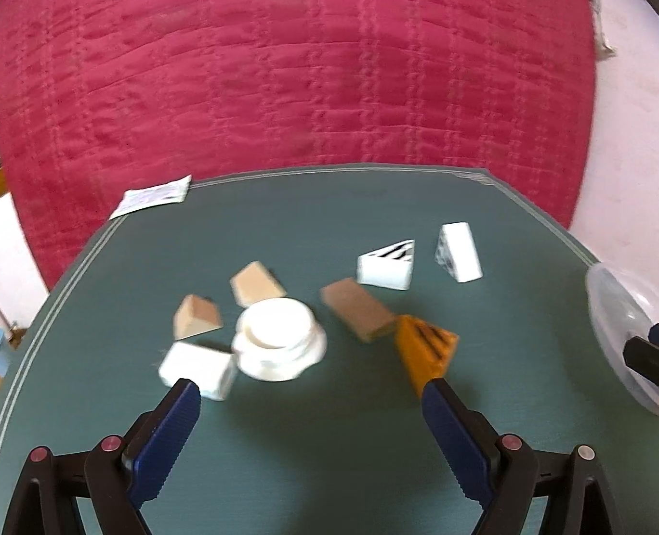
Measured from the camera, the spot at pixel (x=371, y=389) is 183 millimetres away.
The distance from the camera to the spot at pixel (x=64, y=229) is 528 millimetres.
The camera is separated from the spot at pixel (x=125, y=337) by 215 millimetres.
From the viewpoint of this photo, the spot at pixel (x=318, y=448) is 150 millimetres away.
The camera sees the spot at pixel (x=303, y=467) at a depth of 139 millimetres.
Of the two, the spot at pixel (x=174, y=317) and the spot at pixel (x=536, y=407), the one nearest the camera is the spot at pixel (x=536, y=407).
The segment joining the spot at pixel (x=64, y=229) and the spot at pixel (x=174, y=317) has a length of 622 millimetres.
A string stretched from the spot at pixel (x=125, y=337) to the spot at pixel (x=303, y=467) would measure 191 millimetres.
